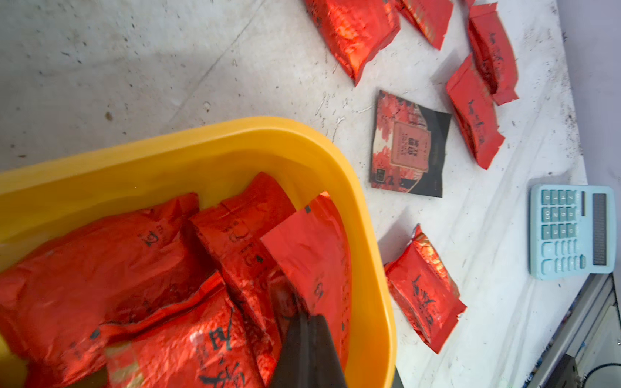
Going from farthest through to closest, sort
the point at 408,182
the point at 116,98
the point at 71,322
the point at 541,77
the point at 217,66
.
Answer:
the point at 541,77
the point at 408,182
the point at 217,66
the point at 116,98
the point at 71,322

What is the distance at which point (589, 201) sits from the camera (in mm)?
359

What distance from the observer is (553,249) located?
1.100 ft

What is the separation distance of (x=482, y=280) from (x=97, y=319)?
348mm

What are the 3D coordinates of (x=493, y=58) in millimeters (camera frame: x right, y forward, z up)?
(197, 264, 137)

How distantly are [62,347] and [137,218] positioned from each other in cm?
5.6

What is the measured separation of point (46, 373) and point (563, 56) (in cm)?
64.1

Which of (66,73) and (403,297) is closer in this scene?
(66,73)

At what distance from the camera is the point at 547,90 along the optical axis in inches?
14.24

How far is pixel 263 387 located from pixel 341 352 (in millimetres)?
47

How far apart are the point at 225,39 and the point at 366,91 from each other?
116mm

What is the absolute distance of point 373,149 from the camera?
0.214 metres

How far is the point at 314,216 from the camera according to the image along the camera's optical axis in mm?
111

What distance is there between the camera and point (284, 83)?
0.586 feet

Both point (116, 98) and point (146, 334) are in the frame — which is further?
point (116, 98)

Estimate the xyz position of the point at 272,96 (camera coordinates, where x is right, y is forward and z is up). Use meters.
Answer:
(-0.027, 0.175, 0.065)

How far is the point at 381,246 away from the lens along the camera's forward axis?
0.735 feet

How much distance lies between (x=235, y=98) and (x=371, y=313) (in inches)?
5.89

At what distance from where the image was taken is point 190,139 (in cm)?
9.1

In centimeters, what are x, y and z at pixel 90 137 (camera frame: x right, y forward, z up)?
(-11.6, 13.1, 2.8)

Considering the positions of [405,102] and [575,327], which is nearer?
[405,102]

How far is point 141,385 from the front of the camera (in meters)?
0.108

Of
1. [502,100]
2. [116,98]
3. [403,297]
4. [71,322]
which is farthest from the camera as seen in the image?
[502,100]
